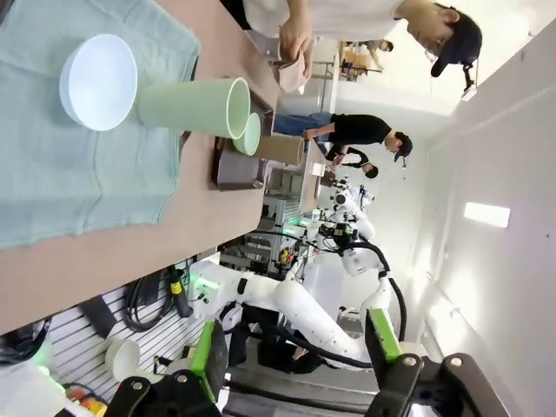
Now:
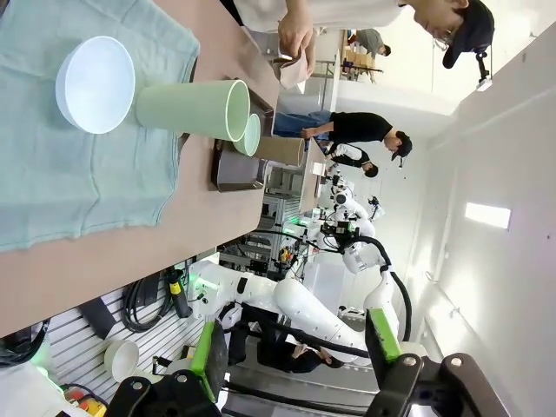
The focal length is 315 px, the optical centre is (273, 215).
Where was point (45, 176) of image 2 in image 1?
[48, 173]
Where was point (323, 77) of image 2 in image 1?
[322, 78]
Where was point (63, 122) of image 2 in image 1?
[67, 119]
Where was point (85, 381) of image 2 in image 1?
[86, 381]
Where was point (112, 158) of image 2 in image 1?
[114, 156]
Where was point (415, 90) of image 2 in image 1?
[414, 91]
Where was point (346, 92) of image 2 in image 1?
[345, 93]
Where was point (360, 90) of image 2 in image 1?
[359, 91]
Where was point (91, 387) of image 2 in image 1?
[92, 387]
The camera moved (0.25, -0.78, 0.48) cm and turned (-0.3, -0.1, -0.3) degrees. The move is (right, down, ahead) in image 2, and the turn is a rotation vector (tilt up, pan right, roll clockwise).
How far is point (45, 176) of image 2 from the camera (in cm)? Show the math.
In image 1: (48, 173)
Lens distortion: too large to triangulate
Depth ≈ 31.5 cm
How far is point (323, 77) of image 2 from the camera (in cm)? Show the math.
In image 1: (322, 78)
Lens distortion: too large to triangulate
Depth ≈ 376.1 cm
